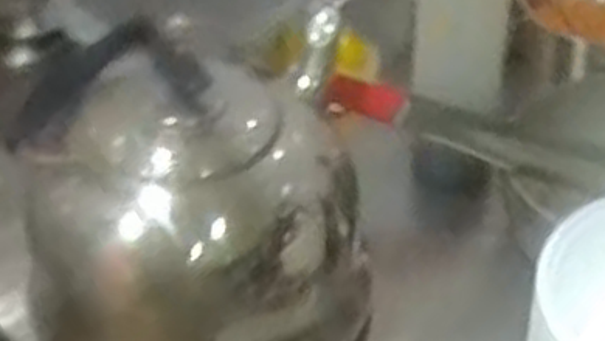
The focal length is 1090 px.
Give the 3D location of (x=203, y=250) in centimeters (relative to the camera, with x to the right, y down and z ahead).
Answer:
(-6.2, 5.0, 68.6)

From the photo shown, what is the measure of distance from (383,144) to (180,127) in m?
0.397

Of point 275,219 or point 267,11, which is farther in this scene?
point 267,11

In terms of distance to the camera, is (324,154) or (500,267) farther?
(500,267)

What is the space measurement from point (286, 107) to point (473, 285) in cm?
27.1

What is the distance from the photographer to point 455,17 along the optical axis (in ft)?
2.583

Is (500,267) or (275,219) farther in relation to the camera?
(500,267)

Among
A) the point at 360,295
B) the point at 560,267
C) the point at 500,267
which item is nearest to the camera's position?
the point at 560,267

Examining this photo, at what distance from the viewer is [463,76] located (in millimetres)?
819

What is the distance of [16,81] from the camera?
106.4 cm

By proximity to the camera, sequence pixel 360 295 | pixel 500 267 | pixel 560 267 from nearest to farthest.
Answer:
pixel 560 267 → pixel 360 295 → pixel 500 267

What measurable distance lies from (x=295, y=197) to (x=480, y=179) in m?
0.239

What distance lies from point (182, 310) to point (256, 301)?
0.167 ft

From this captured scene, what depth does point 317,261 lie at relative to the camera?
2.307 ft

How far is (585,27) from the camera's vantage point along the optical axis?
36.60 inches

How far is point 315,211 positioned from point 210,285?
0.287 feet

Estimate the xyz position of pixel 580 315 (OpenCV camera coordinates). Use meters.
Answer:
(0.171, 0.089, 0.661)

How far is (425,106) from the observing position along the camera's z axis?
32.31 inches

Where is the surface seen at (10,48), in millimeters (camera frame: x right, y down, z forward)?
(-273, -113, 1037)

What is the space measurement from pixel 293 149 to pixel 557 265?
0.187m

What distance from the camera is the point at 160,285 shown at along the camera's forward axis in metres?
0.702

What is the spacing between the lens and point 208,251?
2.255ft

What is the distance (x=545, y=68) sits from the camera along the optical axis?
0.938 meters
